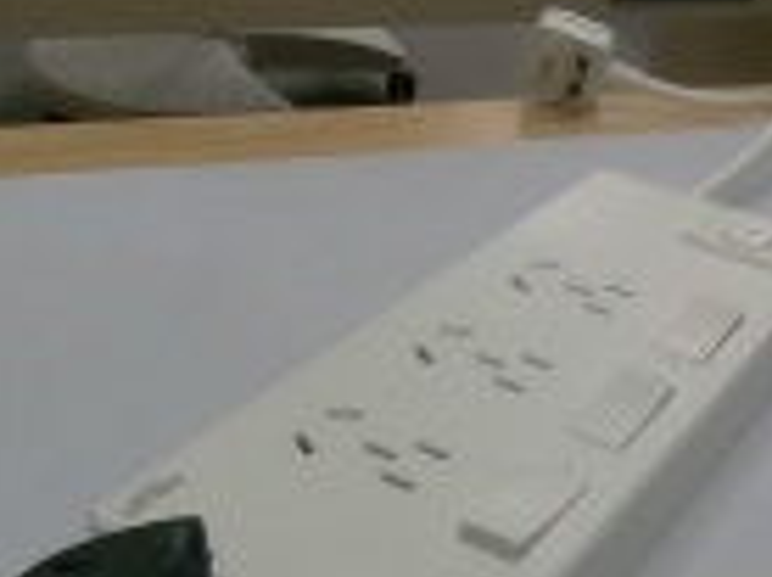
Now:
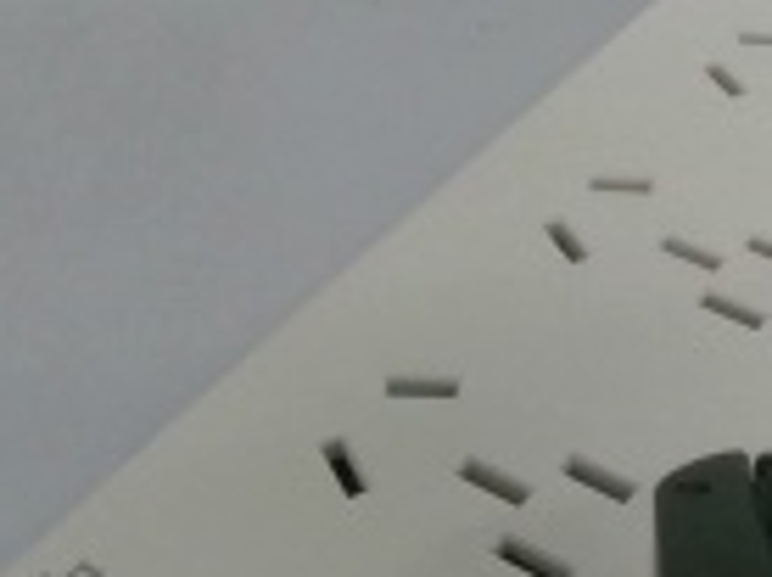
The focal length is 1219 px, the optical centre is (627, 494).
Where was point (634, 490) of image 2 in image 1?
[449, 455]
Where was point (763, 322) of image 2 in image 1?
[524, 390]
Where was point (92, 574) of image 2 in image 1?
[179, 480]
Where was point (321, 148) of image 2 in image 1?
[288, 326]
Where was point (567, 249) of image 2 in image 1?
[424, 357]
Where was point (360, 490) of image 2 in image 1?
[312, 452]
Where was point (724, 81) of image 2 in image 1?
[519, 284]
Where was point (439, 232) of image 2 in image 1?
[356, 349]
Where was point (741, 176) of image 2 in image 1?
[522, 327]
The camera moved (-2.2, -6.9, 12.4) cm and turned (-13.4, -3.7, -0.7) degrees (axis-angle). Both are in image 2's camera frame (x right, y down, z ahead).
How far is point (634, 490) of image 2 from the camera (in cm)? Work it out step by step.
Match in image 1: (449, 455)
Lens distortion: small
With the camera's turn undone = (449, 455) rotated by (13.4, 3.7, 0.7) degrees = (526, 162)
Shift in y = 162 - 490 = -328 px
Pixels from centre = 162 - 494 = -332 px
Depth = (focal length * move down - pixels from centre * move ahead) / shift = (1219 * (-6.9) - (-332) * 12.4) / (-328) = (-8411.1 - (-4116.8)) / (-328) = -4294.3 / (-328) = 13.1 cm
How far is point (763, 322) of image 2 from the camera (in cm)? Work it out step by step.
Match in image 1: (524, 390)
Lens distortion: small
With the camera's turn undone = (524, 390) rotated by (13.4, 3.7, 0.7) degrees = (603, 91)
Shift in y = 91 - 322 = -231 px
Pixels from centre = 91 - 494 = -403 px
Depth = (focal length * move down - pixels from centre * move ahead) / shift = (1219 * (-6.9) - (-403) * 12.4) / (-231) = (-8411.1 - (-4997.2)) / (-231) = -3413.9 / (-231) = 14.8 cm
